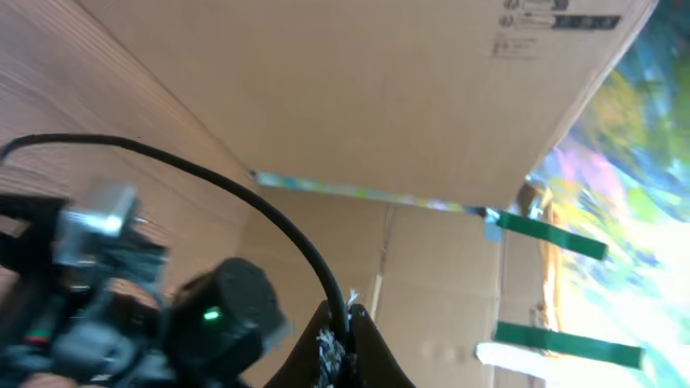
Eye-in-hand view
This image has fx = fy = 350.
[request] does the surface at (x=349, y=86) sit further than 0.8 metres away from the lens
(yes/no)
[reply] no
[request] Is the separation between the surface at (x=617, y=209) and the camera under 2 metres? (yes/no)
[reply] yes
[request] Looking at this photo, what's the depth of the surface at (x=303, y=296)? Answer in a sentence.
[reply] In camera coordinates, the surface at (x=303, y=296) has a depth of 0.987 metres.
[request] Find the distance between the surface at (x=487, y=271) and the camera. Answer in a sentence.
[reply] In camera coordinates, the surface at (x=487, y=271) has a depth of 0.939 metres.
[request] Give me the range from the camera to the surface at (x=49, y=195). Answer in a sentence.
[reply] The depth of the surface at (x=49, y=195) is 0.530 metres.
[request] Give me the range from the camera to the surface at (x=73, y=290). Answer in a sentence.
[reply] Measured from the camera, the surface at (x=73, y=290) is 0.213 metres away.
